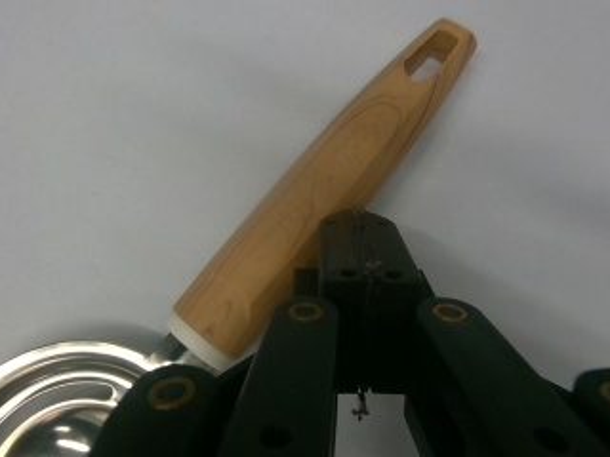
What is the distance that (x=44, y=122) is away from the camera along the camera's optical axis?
0.455 feet

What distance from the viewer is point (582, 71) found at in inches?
5.38

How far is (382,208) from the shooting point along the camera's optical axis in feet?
0.42

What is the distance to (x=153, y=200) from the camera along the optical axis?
0.427 feet

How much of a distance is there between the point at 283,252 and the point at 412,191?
5.1 centimetres

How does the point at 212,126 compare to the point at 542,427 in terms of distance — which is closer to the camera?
the point at 542,427

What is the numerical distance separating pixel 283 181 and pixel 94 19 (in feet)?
0.33

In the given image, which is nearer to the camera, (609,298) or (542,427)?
(542,427)

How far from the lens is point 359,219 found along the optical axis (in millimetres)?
95

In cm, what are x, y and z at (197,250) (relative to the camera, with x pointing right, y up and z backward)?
(-3.2, -0.7, -12.6)

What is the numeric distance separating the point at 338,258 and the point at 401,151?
5.1cm

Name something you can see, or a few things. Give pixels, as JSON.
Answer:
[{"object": "wooden handle", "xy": [328, 179]}]

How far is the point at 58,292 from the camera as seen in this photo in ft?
0.41

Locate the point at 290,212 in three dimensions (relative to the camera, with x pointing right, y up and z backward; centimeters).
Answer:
(-0.4, 0.4, -10.5)

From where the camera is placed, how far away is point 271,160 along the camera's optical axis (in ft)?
0.43

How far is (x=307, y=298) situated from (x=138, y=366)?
64 mm

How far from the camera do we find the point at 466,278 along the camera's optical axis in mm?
122

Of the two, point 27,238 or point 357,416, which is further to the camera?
point 27,238
